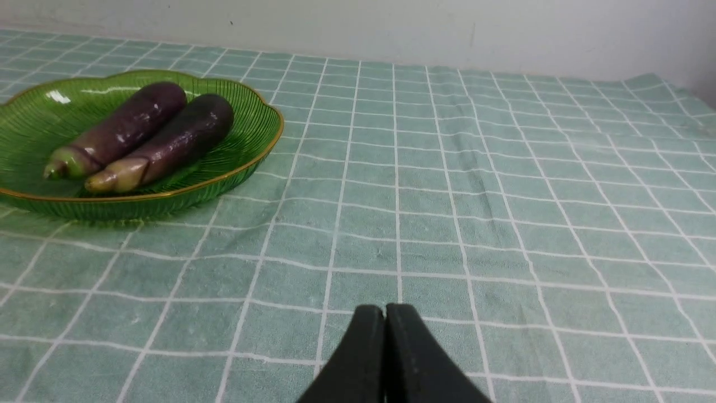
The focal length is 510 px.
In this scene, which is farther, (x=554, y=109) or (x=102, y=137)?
(x=554, y=109)

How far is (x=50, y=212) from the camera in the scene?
1.167 feet

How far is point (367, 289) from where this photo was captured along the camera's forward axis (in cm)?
34.7

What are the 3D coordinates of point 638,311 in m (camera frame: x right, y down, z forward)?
(0.186, 0.070, 0.353)

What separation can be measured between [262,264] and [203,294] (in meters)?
0.046

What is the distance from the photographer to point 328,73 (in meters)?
0.702

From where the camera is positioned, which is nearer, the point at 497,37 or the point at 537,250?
the point at 537,250

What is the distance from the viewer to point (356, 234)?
1.298 ft

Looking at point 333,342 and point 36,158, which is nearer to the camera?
point 333,342

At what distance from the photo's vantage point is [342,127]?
22.05 inches

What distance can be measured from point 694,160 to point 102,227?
0.585 m

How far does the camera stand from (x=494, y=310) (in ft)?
1.119

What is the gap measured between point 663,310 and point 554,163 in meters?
0.210

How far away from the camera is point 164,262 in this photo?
35.3 cm

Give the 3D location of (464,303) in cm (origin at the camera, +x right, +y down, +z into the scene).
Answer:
(6.5, 6.3, 34.5)

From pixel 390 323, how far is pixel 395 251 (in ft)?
0.919

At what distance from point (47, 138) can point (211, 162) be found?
0.489 feet

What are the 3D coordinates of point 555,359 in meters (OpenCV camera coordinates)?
(0.115, 0.091, 0.312)

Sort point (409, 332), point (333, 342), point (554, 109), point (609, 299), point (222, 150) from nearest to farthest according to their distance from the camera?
1. point (409, 332)
2. point (333, 342)
3. point (609, 299)
4. point (222, 150)
5. point (554, 109)

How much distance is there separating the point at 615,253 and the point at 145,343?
34.6 centimetres

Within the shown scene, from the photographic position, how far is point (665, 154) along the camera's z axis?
0.563 meters

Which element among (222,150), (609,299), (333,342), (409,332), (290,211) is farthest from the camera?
(222,150)

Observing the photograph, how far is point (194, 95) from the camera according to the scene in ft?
1.688
